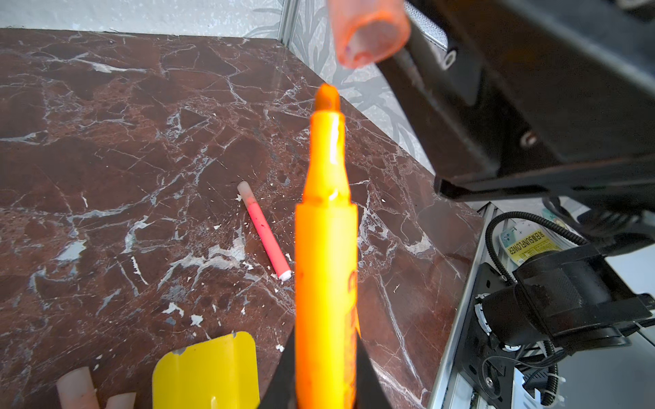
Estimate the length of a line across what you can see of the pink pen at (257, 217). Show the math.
Actual size ~ 13.4 cm
Opposite edges: (241, 182), (287, 279)
Apparent size = sqrt((287 - 241)**2 + (279 - 182)**2) = 107 px
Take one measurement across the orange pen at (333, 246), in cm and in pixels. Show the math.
Actual size ~ 1.4 cm
Opposite edges: (295, 246), (357, 246)
Apparent size = 357 - 295 = 62 px
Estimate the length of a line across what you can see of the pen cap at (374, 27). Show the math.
Actual size ~ 1.6 cm
Opposite edges: (333, 35), (408, 22)
Apparent size = sqrt((408 - 333)**2 + (35 - 22)**2) = 76 px
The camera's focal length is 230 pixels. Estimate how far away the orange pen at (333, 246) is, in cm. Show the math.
Distance from the camera = focal length * actual size / apparent size = 230 * 1.4 / 62 = 5.2 cm
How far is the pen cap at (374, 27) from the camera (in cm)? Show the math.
Distance from the camera = focal length * actual size / apparent size = 230 * 1.6 / 76 = 4.8 cm
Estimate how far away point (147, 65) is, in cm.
39.2
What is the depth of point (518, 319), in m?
0.28
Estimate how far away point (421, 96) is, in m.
0.06
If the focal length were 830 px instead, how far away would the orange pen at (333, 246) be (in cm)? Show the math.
Distance from the camera = focal length * actual size / apparent size = 830 * 1.4 / 62 = 18.7 cm
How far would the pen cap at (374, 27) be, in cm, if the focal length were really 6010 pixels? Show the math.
Distance from the camera = focal length * actual size / apparent size = 6010 * 1.6 / 76 = 126.5 cm
